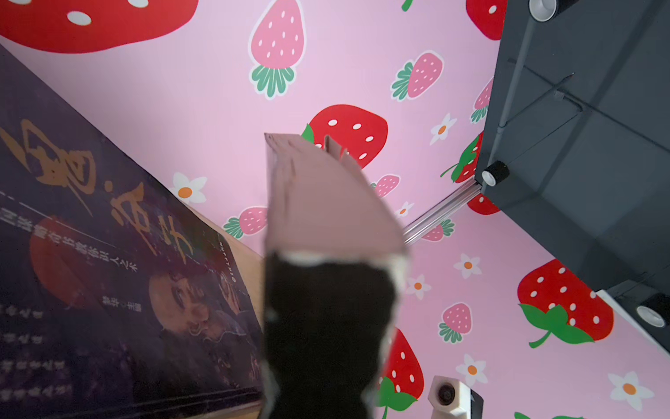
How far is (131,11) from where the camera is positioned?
246mm

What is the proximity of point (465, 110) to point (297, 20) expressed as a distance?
16.00 inches

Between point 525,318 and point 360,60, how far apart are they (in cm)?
63.3

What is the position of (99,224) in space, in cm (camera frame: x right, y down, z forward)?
(-11.4, 0.7, 13.2)

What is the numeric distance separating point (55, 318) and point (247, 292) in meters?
0.172

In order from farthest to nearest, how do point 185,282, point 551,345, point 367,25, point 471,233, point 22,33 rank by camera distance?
point 471,233, point 551,345, point 367,25, point 22,33, point 185,282

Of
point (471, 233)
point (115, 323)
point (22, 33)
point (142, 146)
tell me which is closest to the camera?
point (115, 323)

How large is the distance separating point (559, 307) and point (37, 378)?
2.782 feet

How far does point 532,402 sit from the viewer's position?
62.3cm

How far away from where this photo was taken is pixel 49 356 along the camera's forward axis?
0.086 meters

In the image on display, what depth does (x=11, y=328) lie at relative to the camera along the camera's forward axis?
0.080 meters

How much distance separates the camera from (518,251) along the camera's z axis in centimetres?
76.0

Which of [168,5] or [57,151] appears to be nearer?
[57,151]

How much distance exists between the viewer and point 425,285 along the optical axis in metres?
0.785

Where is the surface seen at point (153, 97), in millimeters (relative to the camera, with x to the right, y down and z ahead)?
(-187, -106, 296)

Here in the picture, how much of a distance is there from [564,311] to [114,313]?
0.827m

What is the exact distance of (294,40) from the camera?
341 millimetres

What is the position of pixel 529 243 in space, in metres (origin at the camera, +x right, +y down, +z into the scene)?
(0.460, 0.080, 0.760)

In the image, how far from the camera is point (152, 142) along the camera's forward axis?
324 millimetres

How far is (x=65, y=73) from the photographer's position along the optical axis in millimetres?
244

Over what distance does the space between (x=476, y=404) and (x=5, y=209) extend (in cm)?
36.3

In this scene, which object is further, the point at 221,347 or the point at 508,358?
the point at 508,358
